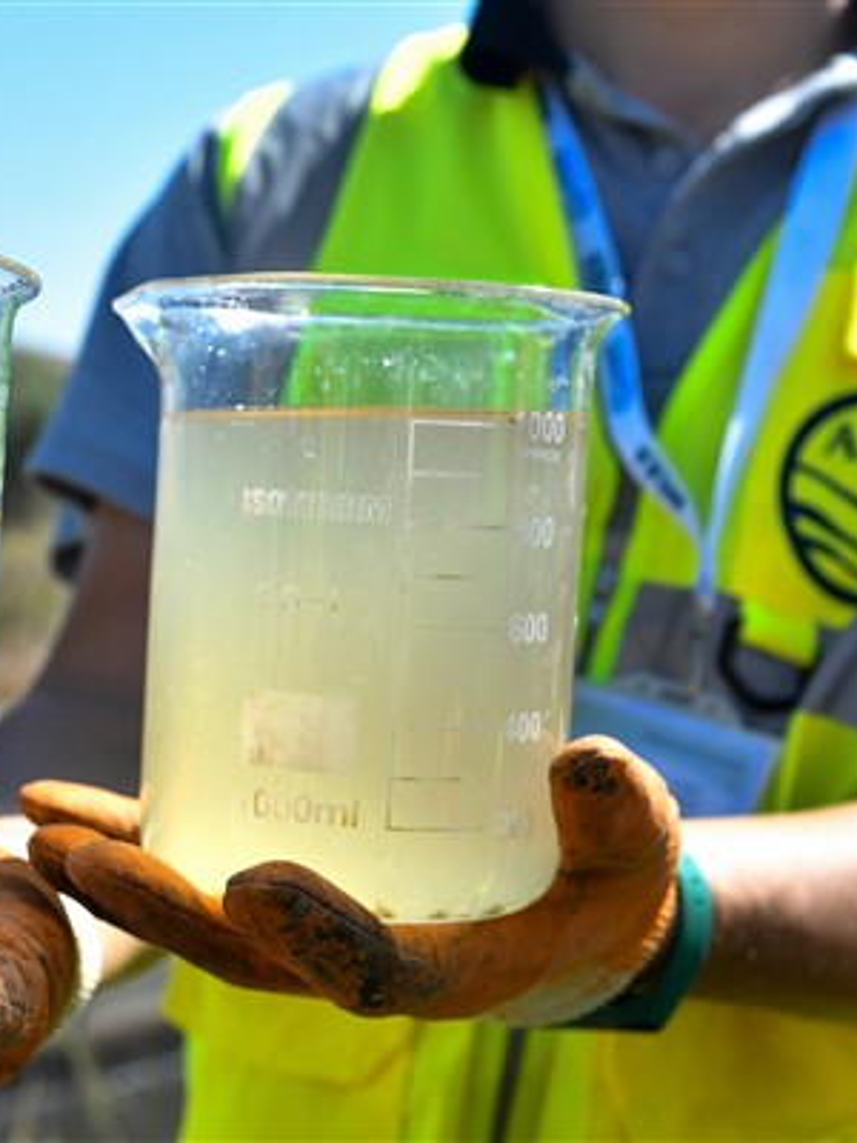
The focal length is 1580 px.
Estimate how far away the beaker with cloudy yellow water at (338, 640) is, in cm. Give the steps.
Edge pixels: (383, 277), (383, 922)
True span ≈ 15.4 cm
Apparent span = 922 - 277 = 645 px
Depth = focal length * true span / apparent span = 1580 * 15.4 / 645 = 37.7 cm
